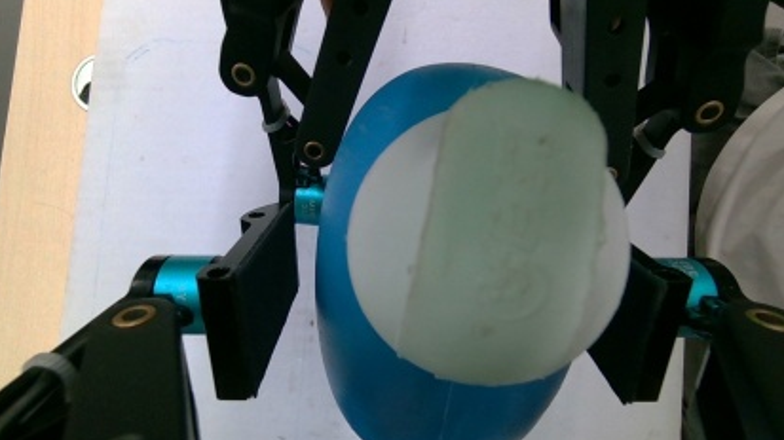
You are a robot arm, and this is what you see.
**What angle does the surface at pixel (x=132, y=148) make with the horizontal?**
0 degrees.

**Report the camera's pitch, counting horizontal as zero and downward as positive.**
86 degrees.

